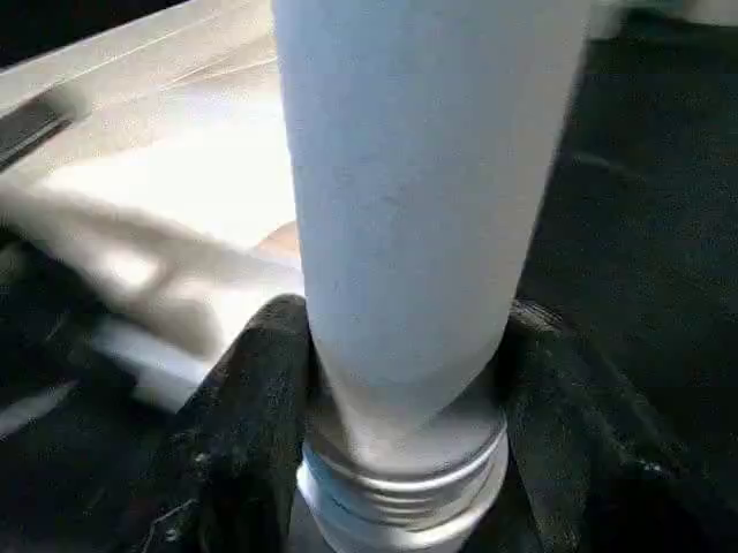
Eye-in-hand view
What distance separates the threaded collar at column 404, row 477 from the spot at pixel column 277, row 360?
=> 3.5 centimeters
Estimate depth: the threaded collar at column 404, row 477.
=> 8.4 centimeters
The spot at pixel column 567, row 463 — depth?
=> 6.6 centimeters
